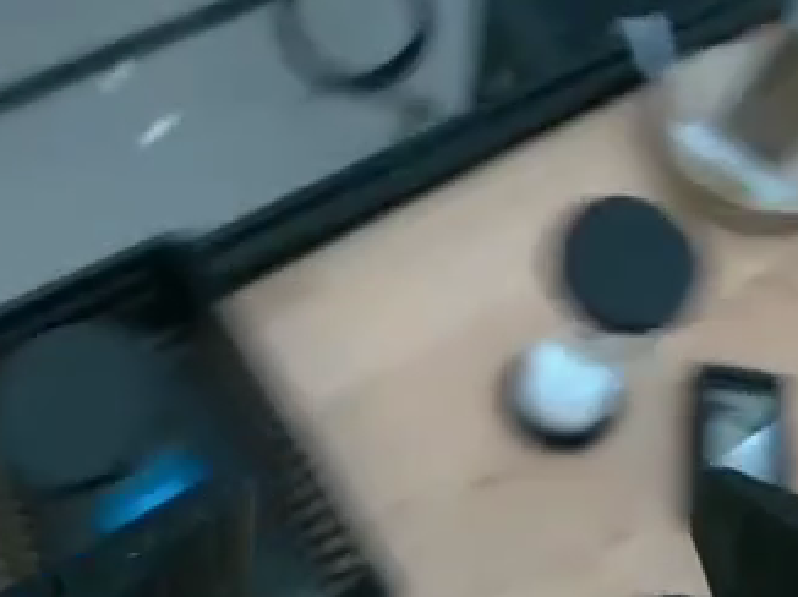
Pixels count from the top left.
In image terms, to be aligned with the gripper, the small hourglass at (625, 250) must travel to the left.
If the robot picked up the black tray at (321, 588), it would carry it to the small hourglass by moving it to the right in the frame.
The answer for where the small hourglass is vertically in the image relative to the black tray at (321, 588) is up.
